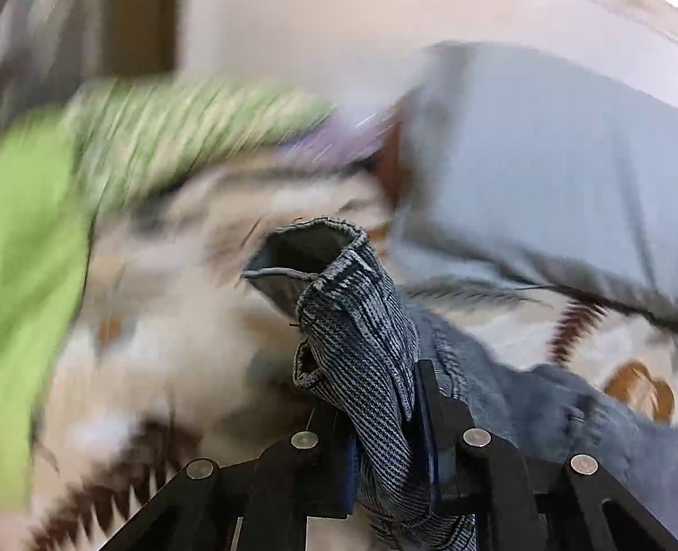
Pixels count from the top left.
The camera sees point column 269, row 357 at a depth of 32.5 centimeters.
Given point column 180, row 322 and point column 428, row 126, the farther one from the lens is point column 428, row 126.
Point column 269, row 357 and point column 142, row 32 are 92.0 centimeters apart.
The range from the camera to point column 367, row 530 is 20.3 centimeters.
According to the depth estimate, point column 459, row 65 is 43.5 centimeters from the camera.
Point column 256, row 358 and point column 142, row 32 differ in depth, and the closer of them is point column 256, row 358.
